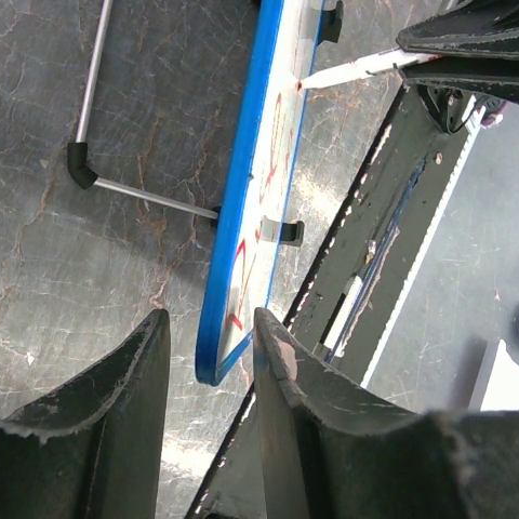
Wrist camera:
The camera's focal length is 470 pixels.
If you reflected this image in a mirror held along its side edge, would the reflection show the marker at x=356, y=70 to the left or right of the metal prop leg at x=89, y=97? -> left
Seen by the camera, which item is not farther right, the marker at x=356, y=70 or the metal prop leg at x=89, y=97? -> the metal prop leg
